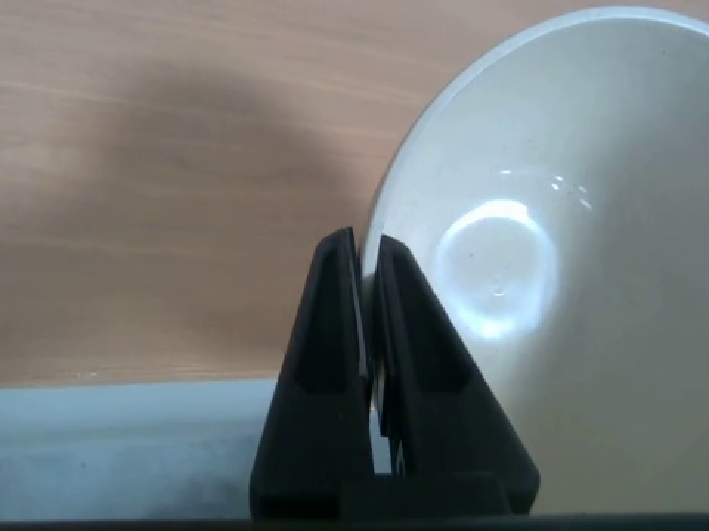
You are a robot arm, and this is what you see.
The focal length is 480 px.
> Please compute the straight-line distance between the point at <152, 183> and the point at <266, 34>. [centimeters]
12.3 centimetres.
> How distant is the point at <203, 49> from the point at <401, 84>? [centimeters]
12.6 centimetres.
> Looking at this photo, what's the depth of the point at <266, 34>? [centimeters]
29.0 centimetres.
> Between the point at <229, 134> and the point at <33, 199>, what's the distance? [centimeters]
10.2 centimetres.
